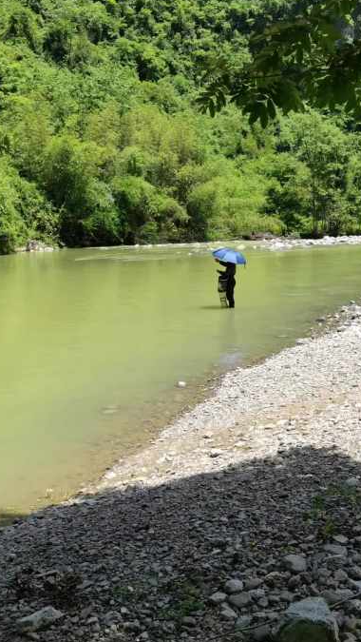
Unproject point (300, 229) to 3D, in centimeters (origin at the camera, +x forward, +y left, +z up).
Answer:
(7177, -1336, 1012)

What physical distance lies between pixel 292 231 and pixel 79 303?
169 feet

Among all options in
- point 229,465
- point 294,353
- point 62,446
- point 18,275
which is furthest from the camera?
point 18,275

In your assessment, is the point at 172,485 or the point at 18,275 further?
the point at 18,275

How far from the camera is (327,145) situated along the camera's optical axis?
70.7 metres

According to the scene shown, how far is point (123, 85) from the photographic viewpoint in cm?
7953

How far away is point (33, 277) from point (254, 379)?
892 inches

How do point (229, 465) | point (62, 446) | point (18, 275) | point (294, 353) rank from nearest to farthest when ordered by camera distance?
point (229, 465), point (62, 446), point (294, 353), point (18, 275)

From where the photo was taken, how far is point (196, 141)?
67736 mm

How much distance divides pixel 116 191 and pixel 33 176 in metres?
7.57

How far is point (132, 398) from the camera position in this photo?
11411 millimetres

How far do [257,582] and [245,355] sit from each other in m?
10.5

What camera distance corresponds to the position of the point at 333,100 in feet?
12.4

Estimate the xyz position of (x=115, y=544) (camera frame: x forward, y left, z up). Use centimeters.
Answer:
(503, 51, -176)

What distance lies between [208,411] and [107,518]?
4.45m

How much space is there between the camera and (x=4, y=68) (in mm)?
66703

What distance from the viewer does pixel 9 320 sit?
20109 millimetres

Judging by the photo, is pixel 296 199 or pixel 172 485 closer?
pixel 172 485

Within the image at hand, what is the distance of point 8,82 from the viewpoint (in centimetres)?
6646

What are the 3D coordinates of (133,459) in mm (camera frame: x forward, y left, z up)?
(8366, 614, -1813)

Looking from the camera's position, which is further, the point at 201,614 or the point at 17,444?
the point at 17,444

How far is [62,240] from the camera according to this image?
57.2 m

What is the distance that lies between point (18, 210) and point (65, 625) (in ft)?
172
